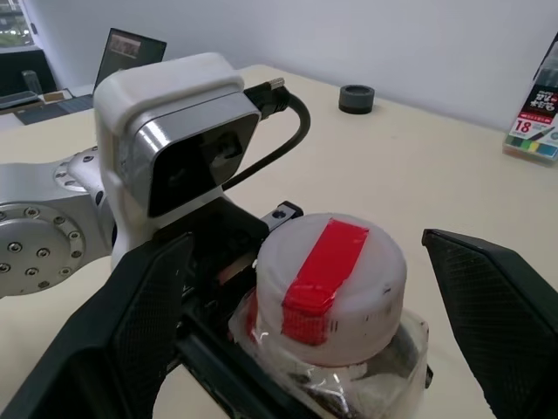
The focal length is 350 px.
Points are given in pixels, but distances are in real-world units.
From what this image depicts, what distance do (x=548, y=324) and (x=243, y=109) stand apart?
9.2cm

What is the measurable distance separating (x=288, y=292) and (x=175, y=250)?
0.03m

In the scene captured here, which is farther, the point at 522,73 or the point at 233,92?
the point at 522,73

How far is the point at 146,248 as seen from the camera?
81mm

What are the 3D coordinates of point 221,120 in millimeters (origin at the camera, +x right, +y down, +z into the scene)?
(-16, -27, 103)

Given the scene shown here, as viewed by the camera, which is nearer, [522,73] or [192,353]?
[192,353]

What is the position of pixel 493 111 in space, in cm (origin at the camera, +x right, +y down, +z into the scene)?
(35.3, -15.9, 54.7)

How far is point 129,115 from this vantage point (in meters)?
0.10

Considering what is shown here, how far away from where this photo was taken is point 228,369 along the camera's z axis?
107 mm

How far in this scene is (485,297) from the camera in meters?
0.07

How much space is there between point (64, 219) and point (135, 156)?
0.10m

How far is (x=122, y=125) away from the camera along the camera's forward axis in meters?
0.10

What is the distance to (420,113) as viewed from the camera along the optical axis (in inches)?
23.78

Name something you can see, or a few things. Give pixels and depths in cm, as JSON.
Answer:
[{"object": "pale cap", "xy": [330, 284], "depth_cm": 8.6}]

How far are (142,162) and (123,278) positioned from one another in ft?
0.13

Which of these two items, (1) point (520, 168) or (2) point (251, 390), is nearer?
(2) point (251, 390)

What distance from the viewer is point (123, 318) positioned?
61 mm

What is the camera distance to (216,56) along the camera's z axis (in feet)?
0.38
